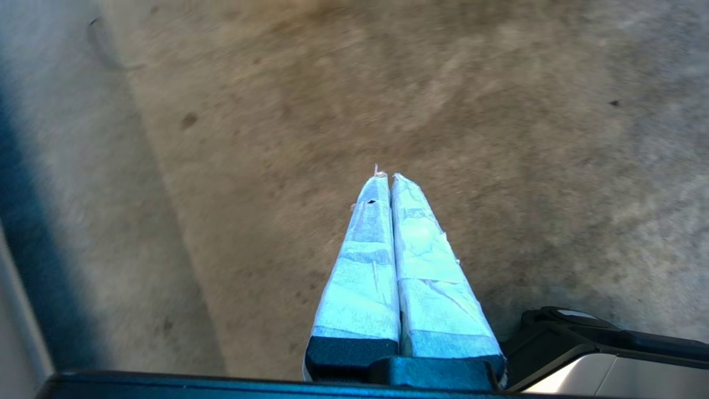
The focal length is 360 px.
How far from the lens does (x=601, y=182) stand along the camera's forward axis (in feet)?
1.879

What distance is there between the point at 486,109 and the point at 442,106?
0.069 metres

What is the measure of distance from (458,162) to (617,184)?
262mm

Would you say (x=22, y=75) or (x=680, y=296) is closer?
(x=22, y=75)

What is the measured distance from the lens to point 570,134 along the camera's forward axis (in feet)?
1.862

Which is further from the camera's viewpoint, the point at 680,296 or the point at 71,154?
the point at 680,296

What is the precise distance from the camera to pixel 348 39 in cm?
55.1

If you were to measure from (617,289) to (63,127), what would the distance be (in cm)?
90.7

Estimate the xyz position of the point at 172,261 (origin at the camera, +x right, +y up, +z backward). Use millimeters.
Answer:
(-280, -85, -555)

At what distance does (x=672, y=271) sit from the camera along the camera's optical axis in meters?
0.582

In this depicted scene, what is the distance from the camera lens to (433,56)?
1.825 feet

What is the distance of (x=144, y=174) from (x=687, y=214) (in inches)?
34.06

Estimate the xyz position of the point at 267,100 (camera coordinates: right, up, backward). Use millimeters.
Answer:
(-133, 164, -551)

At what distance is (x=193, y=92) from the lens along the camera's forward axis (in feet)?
1.793

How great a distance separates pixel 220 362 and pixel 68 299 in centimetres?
25.1

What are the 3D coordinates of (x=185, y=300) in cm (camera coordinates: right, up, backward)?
(-26.1, -14.5, -55.8)

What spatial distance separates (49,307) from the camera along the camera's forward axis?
0.549 metres

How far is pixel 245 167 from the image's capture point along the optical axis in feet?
1.818

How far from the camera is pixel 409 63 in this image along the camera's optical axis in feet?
1.823

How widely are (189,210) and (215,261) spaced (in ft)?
0.289
